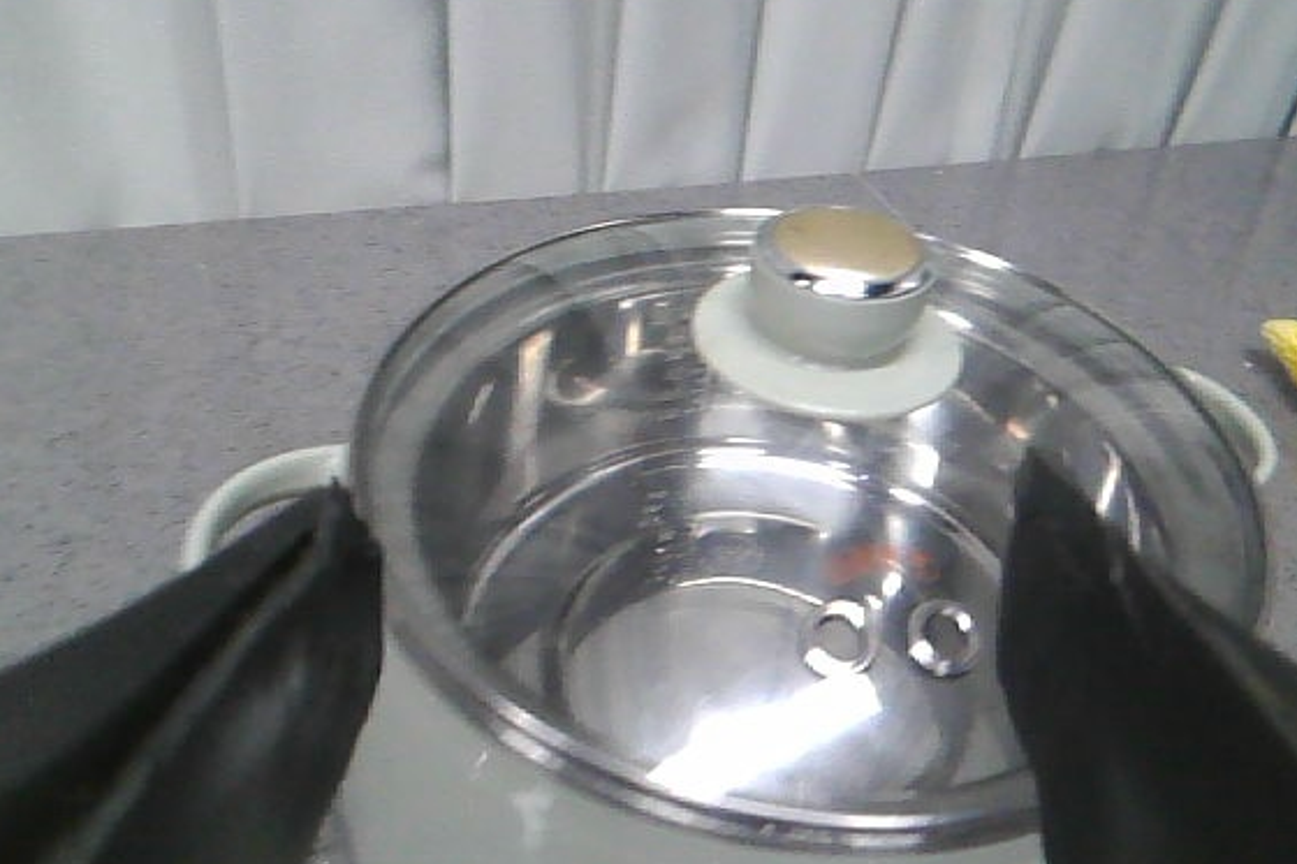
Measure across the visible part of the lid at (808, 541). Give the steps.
Physical span ~ 14.4 cm
Endpoints: (808, 214), (808, 841)
Apparent span = 841 - 214 = 627 px
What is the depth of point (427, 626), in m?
0.245
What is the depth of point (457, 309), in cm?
34.4
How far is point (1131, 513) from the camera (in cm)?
31.4
